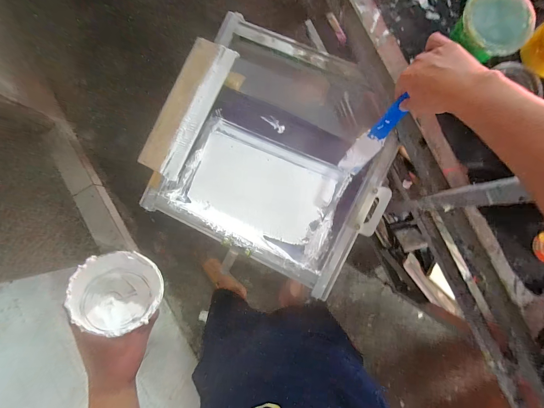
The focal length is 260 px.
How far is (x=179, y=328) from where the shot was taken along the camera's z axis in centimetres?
120.2

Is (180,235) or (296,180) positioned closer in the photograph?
(296,180)

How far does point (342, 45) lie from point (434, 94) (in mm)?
383

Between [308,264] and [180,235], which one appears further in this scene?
[180,235]

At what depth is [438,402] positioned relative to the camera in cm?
110.1

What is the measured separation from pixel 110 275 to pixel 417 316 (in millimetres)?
1270

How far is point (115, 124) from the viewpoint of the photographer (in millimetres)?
1192

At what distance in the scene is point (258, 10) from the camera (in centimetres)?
125.1

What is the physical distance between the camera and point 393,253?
3.359 feet

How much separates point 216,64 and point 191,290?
3.399 feet

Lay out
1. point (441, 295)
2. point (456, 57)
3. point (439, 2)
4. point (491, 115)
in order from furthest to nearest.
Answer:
1. point (441, 295)
2. point (439, 2)
3. point (456, 57)
4. point (491, 115)

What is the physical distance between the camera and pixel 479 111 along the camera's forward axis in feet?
0.974

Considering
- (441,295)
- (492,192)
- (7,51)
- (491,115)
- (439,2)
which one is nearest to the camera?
(491,115)

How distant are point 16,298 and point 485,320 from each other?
1138mm

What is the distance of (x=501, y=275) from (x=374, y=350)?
0.921 meters

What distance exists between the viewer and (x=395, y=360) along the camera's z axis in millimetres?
1204

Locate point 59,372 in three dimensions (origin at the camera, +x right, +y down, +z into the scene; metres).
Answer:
(-0.543, 0.433, 0.656)

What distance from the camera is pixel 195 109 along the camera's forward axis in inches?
24.42

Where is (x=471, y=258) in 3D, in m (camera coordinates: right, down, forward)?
(0.420, 0.116, 0.539)

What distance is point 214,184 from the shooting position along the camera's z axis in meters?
0.665

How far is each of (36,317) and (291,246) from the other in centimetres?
68.7

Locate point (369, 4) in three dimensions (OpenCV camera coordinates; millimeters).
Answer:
(202, -414, 531)

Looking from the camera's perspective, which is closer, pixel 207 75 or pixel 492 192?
pixel 492 192
